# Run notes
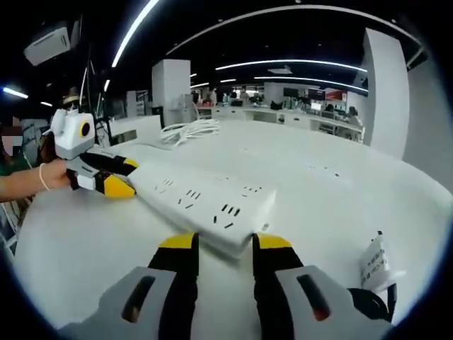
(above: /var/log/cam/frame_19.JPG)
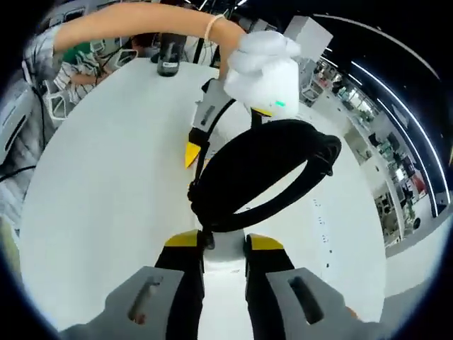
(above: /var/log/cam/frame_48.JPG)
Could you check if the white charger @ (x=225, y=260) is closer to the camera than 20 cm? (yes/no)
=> Yes.
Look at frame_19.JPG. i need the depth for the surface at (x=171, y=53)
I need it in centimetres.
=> About 319.4 cm.
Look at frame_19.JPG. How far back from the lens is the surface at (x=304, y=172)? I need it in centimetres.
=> About 26.8 cm.
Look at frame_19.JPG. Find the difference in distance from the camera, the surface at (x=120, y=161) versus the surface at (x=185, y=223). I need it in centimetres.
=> About 8.9 cm.
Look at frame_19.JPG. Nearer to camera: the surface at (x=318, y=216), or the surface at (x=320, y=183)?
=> The surface at (x=318, y=216).
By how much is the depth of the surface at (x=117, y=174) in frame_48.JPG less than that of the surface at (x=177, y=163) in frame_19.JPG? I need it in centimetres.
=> 13.4 cm.
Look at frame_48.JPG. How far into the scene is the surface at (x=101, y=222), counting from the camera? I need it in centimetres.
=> About 13.5 cm.
